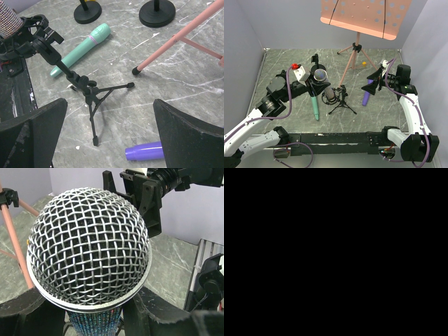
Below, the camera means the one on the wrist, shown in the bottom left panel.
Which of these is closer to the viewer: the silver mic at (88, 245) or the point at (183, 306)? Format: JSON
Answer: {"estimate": "silver mic at (88, 245)"}
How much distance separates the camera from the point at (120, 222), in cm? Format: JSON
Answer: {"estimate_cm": 7.7}
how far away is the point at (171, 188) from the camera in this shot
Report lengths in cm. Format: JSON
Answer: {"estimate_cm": 40.6}
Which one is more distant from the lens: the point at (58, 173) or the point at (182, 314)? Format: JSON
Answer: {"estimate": "point at (58, 173)"}
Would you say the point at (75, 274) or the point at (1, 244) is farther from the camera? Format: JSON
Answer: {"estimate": "point at (1, 244)"}
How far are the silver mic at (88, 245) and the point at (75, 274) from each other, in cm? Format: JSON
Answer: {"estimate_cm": 1.1}
